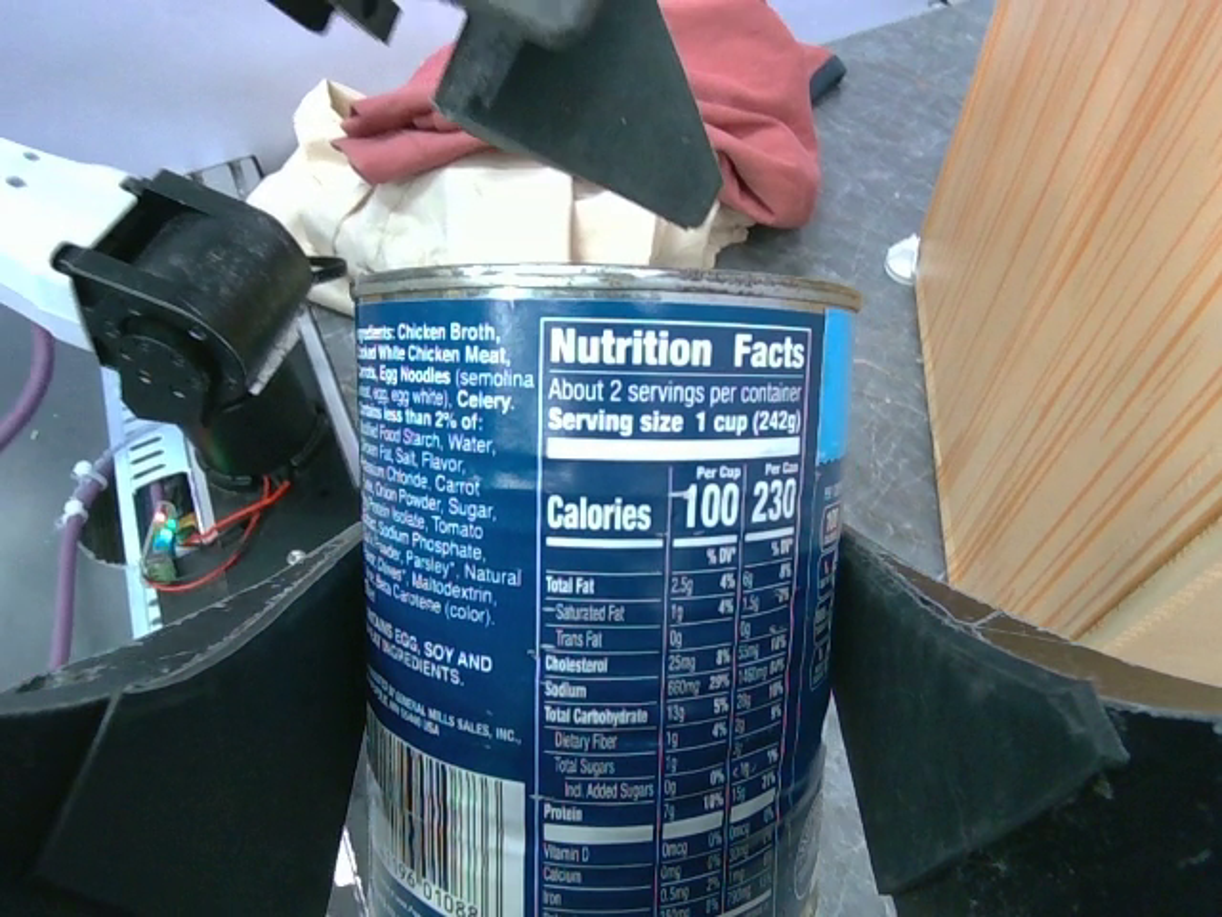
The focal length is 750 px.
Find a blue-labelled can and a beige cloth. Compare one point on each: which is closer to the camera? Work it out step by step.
Blue-labelled can: pixel (604, 447), depth: about 8.9 cm
Beige cloth: pixel (493, 209), depth: about 39.6 cm
Depths: 8.9 < 39.6
Answer: blue-labelled can
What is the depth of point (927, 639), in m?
0.095
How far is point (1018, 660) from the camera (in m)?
0.080
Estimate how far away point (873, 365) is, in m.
0.434
